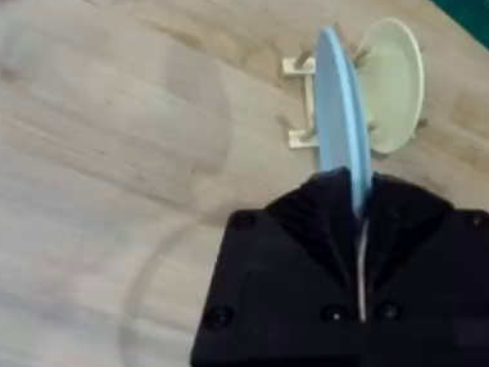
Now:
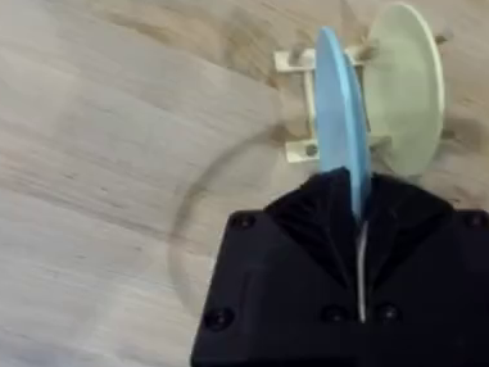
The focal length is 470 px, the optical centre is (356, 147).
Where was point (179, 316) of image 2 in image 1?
[186, 277]
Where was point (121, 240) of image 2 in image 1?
[145, 210]
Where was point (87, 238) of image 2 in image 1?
[115, 206]
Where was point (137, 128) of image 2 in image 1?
[165, 115]
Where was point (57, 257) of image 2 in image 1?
[87, 222]
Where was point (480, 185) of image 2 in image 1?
[443, 176]
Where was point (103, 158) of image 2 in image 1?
[134, 138]
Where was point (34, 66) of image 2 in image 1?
[81, 59]
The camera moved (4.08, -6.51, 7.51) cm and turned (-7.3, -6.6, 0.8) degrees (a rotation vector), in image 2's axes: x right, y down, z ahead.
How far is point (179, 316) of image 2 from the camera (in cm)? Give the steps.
Match in image 1: (186, 277)
Lens distortion: small
Corrected for the turn = (186, 277) rotated by (7.3, 6.6, -0.8) degrees = (250, 213)
Disparity in y = 213 - 316 = -103 px
Pixels from centre = 213 - 147 = 66 px
Depth = (focal length * move down - pixels from centre * move ahead) / disparity = (470 * (-6.51) - 66 * 7.51) / (-103) = (-3059.7 - 495.66) / (-103) = -3555.36 / (-103) = 34.5 cm
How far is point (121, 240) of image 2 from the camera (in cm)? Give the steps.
Match in image 1: (145, 210)
Lens distortion: small
Corrected for the turn = (145, 210) rotated by (7.3, 6.6, -0.8) degrees = (209, 151)
Disparity in y = 151 - 240 = -89 px
Pixels from centre = 151 - 147 = 4 px
Depth = (focal length * move down - pixels from centre * move ahead) / disparity = (470 * (-6.51) - 4 * 7.51) / (-89) = (-3059.7 - 30.04) / (-89) = -3089.74 / (-89) = 34.7 cm
